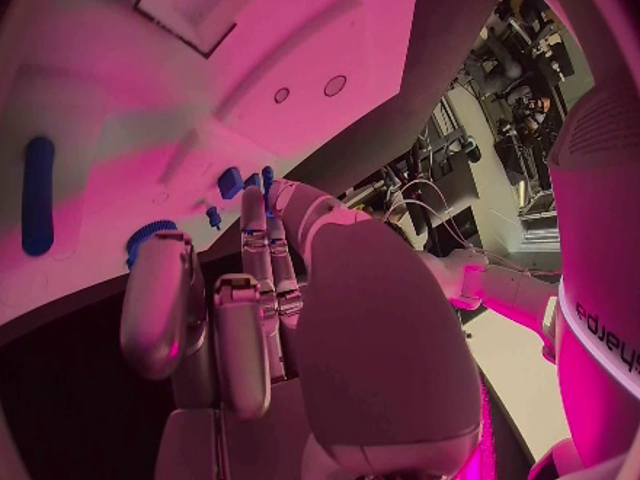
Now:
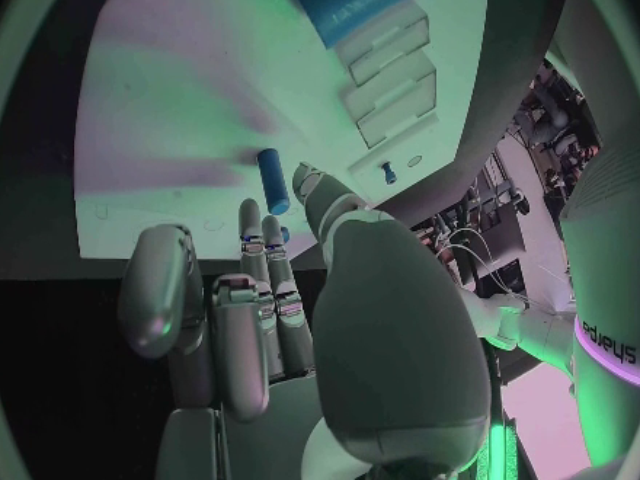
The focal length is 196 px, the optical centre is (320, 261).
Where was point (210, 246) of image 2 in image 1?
[82, 270]
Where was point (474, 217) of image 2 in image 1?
[426, 166]
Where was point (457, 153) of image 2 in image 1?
[405, 83]
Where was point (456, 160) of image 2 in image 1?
[403, 94]
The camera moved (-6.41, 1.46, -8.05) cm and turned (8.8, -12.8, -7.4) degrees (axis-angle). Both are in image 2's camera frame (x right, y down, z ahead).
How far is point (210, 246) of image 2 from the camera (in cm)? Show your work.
Same point in image 1: (82, 270)
Lens distortion: too large to triangulate
Depth ~ 23.9 cm
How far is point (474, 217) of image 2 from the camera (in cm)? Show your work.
Same point in image 1: (426, 166)
Lens distortion: too large to triangulate
Depth ~ 119.6 cm
